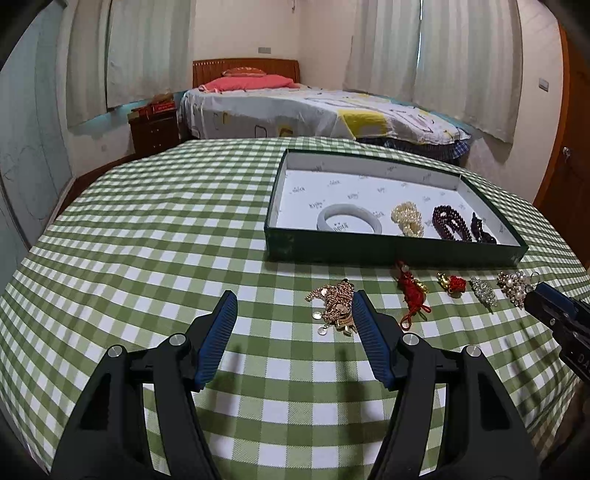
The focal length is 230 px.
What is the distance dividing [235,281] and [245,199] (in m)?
0.131

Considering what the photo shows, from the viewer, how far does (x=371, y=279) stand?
18.4 cm

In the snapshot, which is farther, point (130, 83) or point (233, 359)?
point (130, 83)

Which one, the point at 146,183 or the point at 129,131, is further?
the point at 129,131

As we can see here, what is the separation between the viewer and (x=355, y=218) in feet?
0.819

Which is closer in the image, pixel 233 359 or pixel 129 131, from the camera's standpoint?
pixel 233 359

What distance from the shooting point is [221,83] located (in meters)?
1.657

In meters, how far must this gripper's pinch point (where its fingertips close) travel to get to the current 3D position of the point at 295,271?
0.058

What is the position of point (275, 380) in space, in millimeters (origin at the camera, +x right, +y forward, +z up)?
(-12, 117, -85)

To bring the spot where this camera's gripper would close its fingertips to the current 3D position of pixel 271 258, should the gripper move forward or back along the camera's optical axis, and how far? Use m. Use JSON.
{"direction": "forward", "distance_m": 0.067}

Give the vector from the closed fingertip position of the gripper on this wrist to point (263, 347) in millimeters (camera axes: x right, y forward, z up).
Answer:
(-20, 4, -36)

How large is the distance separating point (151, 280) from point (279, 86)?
2249 millimetres

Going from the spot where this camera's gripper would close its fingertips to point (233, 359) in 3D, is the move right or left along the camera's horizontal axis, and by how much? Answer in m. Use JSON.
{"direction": "left", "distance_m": 0.039}

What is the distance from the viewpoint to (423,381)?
5.1cm

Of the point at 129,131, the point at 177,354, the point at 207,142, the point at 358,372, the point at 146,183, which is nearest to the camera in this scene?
the point at 177,354

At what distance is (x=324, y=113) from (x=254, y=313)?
60.0 centimetres

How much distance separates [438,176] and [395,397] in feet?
1.209

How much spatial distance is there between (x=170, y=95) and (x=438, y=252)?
229.5 centimetres

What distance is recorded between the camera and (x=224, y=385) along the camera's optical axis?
112 mm

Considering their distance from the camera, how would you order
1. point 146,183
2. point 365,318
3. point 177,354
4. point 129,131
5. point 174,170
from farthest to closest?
point 129,131
point 174,170
point 146,183
point 365,318
point 177,354

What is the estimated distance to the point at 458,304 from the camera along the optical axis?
0.159 meters

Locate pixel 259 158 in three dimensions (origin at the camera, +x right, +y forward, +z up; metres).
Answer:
(-0.064, 0.388, 0.142)

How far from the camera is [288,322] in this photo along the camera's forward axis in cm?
15.1

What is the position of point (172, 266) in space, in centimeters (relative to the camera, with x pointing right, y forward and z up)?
(-11.1, 18.3, -2.5)

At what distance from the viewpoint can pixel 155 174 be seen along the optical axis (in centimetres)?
34.6

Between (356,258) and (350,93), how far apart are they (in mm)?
1967

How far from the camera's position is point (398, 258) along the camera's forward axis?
7.39 inches
